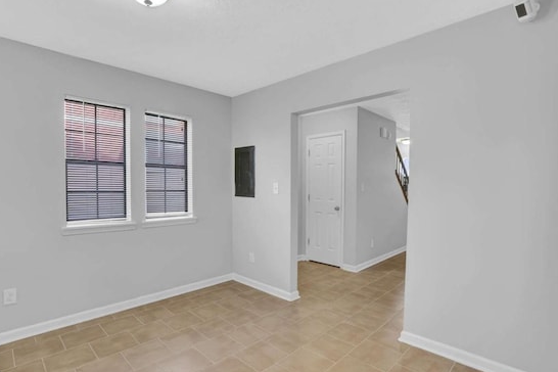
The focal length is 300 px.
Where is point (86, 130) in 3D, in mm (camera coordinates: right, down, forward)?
(-1978, -573, 2903)

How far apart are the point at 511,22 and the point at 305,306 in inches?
122

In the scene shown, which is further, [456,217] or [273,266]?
[273,266]

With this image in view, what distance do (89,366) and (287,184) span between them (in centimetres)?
245

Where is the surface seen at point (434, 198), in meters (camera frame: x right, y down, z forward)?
(1.26, 0.10, 2.49)

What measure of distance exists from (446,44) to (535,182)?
1201 millimetres

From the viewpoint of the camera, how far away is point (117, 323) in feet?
9.40

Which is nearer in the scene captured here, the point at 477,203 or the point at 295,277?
the point at 477,203

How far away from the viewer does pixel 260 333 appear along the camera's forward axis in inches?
109

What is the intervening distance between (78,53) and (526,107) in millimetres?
3716

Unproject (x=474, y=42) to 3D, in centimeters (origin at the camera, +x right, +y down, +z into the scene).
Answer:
(145, -107, 225)

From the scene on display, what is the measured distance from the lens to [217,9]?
79.0 inches

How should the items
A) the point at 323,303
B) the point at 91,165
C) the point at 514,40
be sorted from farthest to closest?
the point at 323,303, the point at 91,165, the point at 514,40

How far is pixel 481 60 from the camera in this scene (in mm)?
2228

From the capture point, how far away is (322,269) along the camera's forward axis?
4839mm

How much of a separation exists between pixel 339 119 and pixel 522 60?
2849 millimetres

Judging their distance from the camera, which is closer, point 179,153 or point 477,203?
point 477,203

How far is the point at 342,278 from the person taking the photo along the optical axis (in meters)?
4.39

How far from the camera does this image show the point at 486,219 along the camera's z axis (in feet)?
7.40

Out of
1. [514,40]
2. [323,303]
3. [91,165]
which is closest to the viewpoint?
[514,40]

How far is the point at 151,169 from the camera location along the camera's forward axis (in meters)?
3.43

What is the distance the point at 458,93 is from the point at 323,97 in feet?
4.06

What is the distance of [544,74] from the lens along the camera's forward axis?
2011 mm
